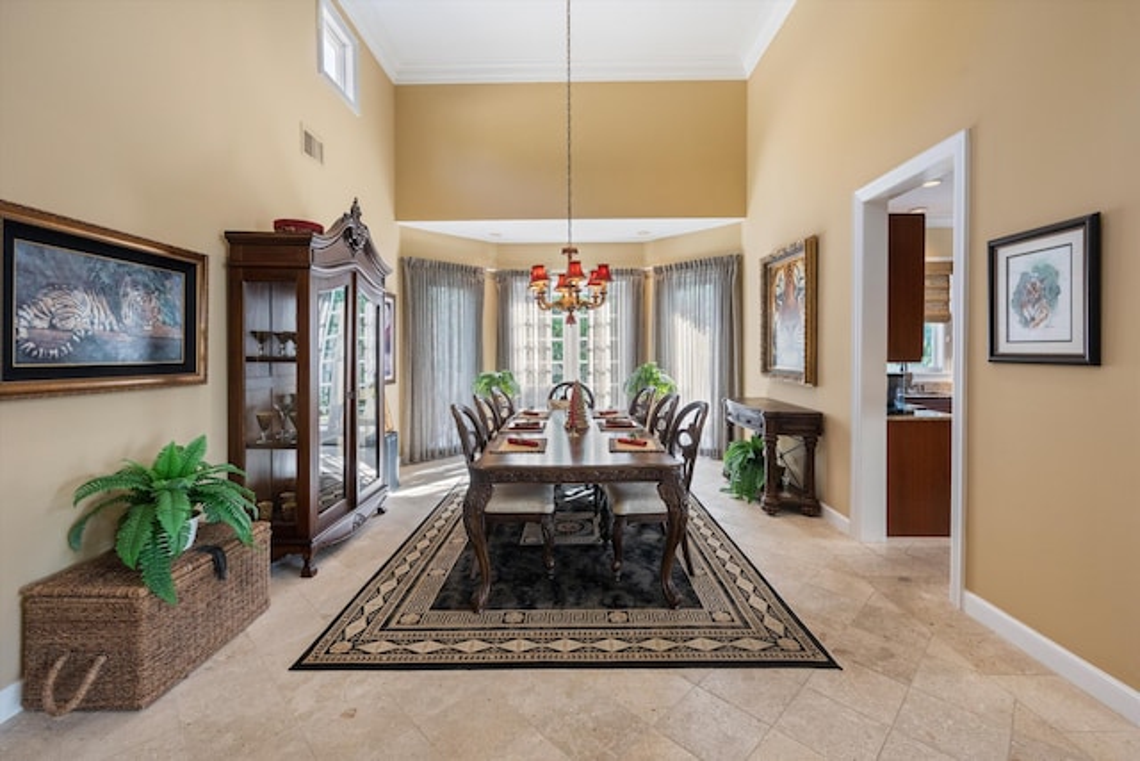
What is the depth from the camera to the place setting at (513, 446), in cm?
293.8
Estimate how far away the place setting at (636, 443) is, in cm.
290.8
